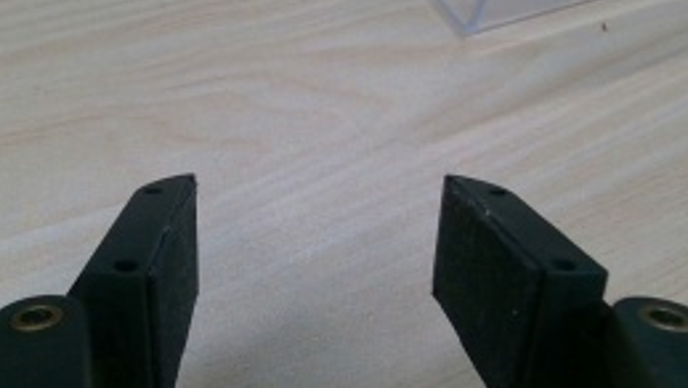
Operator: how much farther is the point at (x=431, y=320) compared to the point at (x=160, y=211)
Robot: 47 millimetres
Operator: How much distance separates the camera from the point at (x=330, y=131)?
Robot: 162 millimetres
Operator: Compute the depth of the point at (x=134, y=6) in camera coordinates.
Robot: 178 millimetres
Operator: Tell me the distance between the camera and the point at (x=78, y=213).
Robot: 137 millimetres
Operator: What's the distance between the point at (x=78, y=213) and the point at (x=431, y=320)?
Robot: 89 millimetres
